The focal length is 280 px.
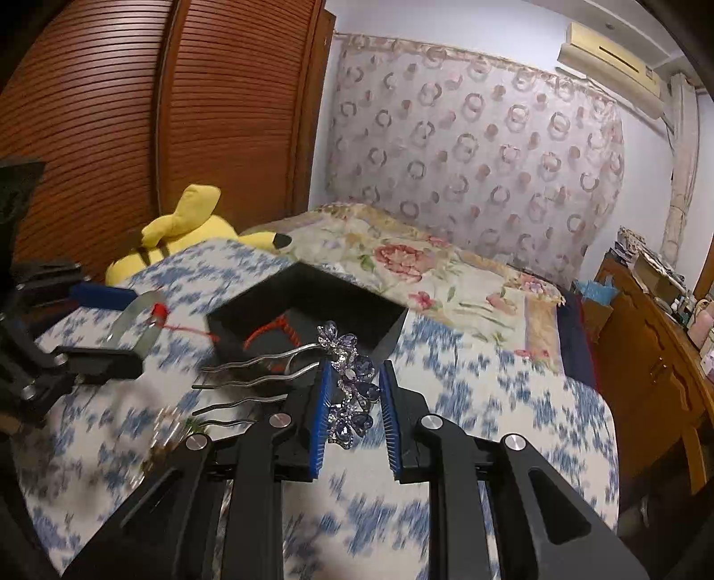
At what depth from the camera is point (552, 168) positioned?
1.356 meters

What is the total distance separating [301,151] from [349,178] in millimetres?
864

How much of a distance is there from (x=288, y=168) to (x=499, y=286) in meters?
1.121

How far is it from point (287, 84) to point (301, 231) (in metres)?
0.704

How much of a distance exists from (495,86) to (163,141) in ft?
6.423

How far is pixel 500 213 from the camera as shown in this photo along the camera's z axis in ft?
5.586

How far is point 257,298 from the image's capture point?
9.82 inches

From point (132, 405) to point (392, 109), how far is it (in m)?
2.187

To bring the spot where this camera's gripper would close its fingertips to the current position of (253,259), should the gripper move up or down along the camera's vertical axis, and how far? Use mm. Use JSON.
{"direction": "up", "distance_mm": 100}

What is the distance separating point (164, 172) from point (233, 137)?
0.323 m

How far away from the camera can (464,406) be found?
22.8 centimetres

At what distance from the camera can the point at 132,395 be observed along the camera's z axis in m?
0.178

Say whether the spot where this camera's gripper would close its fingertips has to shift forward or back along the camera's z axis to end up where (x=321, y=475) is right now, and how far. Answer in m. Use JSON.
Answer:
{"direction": "forward", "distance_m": 0.036}

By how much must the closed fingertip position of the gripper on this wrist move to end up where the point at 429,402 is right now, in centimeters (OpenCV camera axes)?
(6.4, 5.4, 10.0)

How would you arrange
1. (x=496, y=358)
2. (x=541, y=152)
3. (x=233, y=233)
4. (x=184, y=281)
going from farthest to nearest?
(x=541, y=152), (x=233, y=233), (x=184, y=281), (x=496, y=358)

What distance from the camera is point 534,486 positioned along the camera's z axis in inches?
1.99

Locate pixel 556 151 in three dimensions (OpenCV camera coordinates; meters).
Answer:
(1.358, -1.020, 1.281)

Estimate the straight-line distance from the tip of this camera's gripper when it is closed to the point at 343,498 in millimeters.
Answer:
102

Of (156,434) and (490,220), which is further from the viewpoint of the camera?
(490,220)

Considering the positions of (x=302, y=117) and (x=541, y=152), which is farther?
(x=541, y=152)

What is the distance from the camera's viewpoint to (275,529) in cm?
4.2

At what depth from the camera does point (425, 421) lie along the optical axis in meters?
0.078

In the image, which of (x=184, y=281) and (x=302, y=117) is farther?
(x=302, y=117)

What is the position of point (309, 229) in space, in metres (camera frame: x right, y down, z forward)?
(-0.194, -0.299, 1.115)

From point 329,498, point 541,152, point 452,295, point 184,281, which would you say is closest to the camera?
point 329,498

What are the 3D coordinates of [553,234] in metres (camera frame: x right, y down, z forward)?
(1.406, -0.479, 1.545)

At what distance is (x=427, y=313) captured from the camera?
0.818 m
